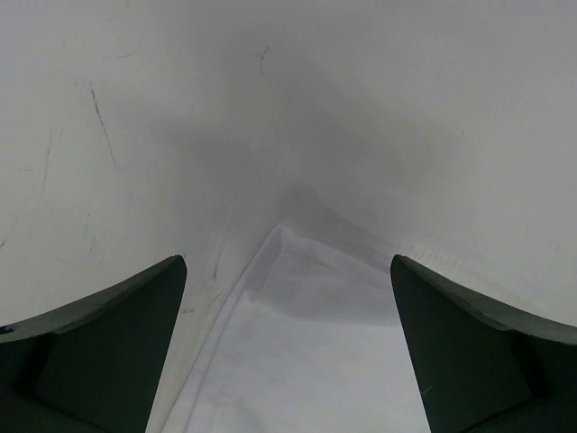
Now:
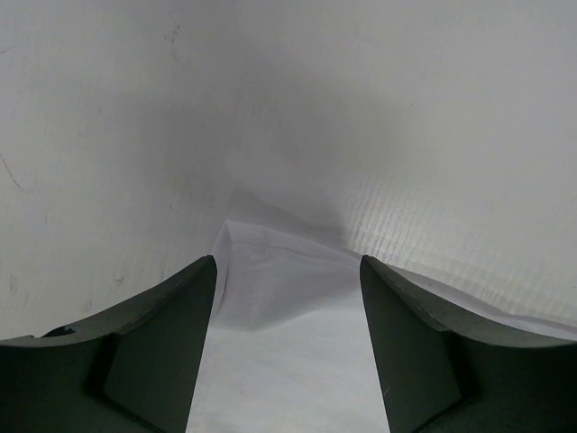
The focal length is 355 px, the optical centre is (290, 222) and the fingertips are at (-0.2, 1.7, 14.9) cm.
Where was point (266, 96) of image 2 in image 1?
[332, 113]
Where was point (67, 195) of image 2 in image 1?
[151, 176]
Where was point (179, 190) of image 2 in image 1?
[244, 188]
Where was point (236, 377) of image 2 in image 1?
[269, 364]
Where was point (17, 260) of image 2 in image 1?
[101, 226]
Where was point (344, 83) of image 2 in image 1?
[404, 107]
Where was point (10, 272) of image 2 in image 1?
[92, 237]
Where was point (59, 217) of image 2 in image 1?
[142, 195]
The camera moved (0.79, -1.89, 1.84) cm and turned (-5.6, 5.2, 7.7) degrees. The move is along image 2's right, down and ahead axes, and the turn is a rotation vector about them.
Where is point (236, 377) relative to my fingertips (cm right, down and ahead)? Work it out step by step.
Same point in image 1: (269, 364)
Lens distortion: small
Corrected for the turn = (269, 364) rotated by (5.6, -5.2, -7.7) degrees = (254, 330)
Shift in y = 330 - 377 = -47 px
Pixels from centre = 330 - 222 = 108 px
Depth = (focal length * move down - pixels from centre * move ahead) / shift = (355 * (-1.89) - 108 * 1.84) / (-47) = (-670.95 - 198.72) / (-47) = -869.67 / (-47) = 18.5 cm
Right of the camera = (x - centre x) * depth / focal length = (236 - 290) * 18.5 / 355 = -2.8 cm
Down from the camera = (y - centre y) * depth / focal length = (377 - 222) * 18.5 / 355 = 8.1 cm
From the fingertips = (right, down, depth) - fingertips = (-2.8, 8.1, 18.5) - (-0.2, 1.7, 14.9) = (-2.6, 6.4, 3.6) cm
Between the fingers? no
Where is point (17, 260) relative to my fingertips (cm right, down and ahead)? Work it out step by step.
Same point in image 1: (101, 226)
Lens distortion: small
Corrected for the turn = (101, 226) rotated by (5.6, -5.2, -7.7) degrees = (57, 220)
Shift in x = 57 - 17 = 40 px
Pixels from centre = 57 - 290 = -233 px
Depth = (focal length * move right - pixels from centre * move ahead) / shift = (355 * 0.79 - (-233) * 1.84) / 40 = (280.45 - (-428.72)) / 40 = 709.17 / 40 = 17.7 cm
Right of the camera: about -13.8 cm
Down from the camera: about 1.9 cm
From the fingertips = (right, down, depth) - fingertips = (-13.8, 1.9, 17.7) - (-0.2, 1.7, 14.9) = (-13.6, 0.2, 2.8) cm
Between the fingers? no
